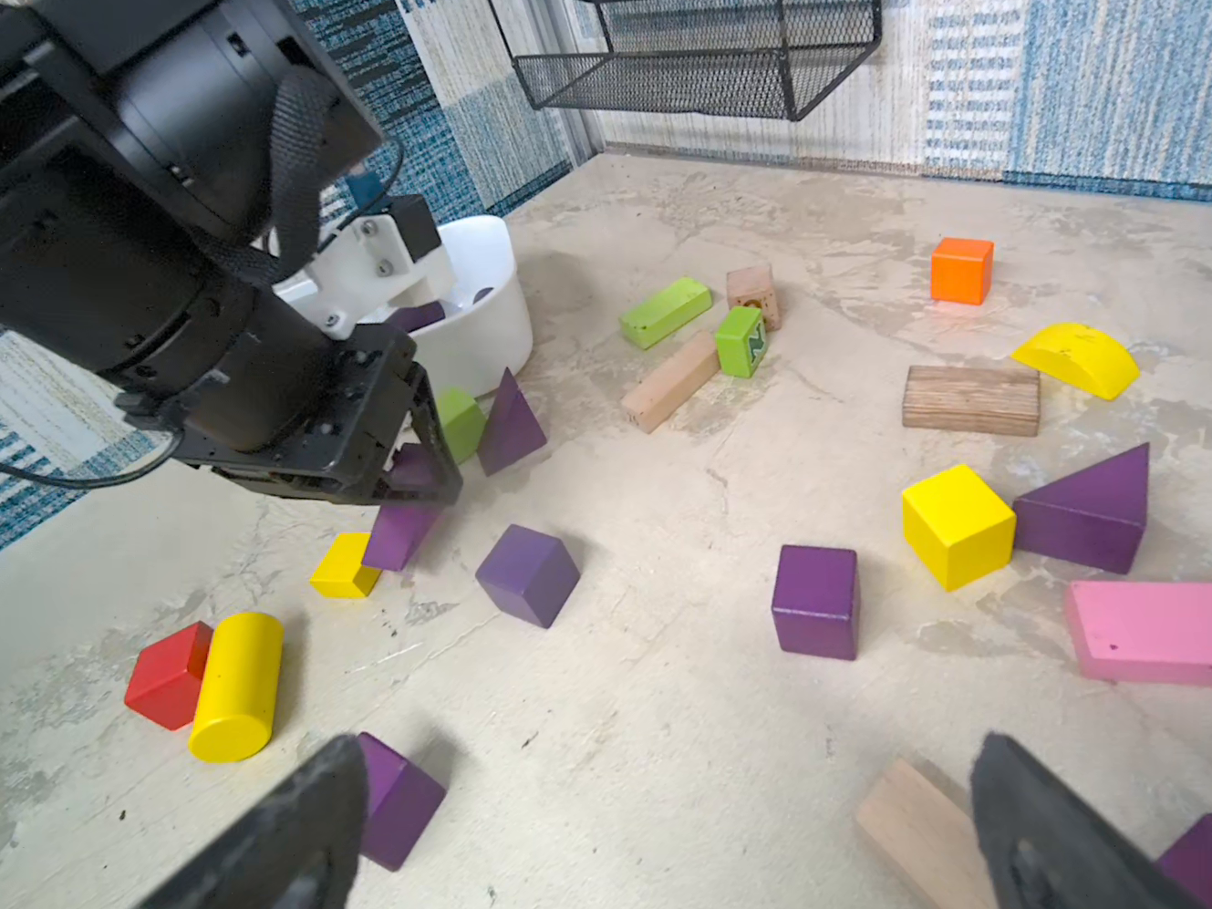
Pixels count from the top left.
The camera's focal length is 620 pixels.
Is the purple cube at (819, 573) slimmer than 14 millimeters? True or false? false
In the wrist camera's frame, what's the left/right, up/down and forward/back translation from the yellow wooden cube at (958, 523) to the purple cube at (819, 573)? 54 millimeters left, 18 millimeters down, 0 millimeters forward
